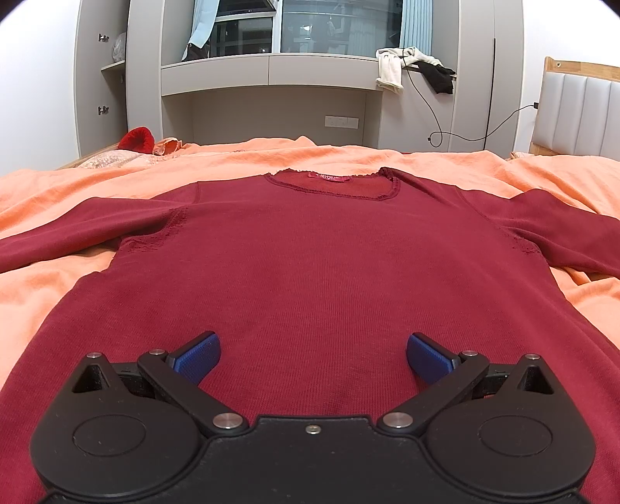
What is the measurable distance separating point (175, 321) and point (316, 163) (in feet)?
1.28

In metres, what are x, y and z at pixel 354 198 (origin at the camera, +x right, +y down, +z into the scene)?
(0.044, -0.083, 0.340)

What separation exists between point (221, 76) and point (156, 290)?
69.05 inches

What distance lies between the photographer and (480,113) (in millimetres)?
1519

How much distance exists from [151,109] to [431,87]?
70.46 inches

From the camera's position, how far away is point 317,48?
197.0 centimetres

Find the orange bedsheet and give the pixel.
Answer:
(54,295)

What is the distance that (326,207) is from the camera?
0.30m

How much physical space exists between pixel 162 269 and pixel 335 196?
21.3 centimetres

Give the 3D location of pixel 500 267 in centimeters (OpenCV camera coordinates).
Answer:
(16.2, 0.0, 22.0)

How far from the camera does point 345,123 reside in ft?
6.78

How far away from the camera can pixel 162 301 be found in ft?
0.56

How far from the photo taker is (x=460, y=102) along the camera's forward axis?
1492 millimetres

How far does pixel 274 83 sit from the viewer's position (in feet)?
4.78

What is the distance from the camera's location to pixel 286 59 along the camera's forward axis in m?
1.37

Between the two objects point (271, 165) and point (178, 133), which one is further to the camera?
point (178, 133)

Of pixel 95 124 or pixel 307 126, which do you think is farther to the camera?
pixel 307 126

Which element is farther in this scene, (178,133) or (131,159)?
(178,133)
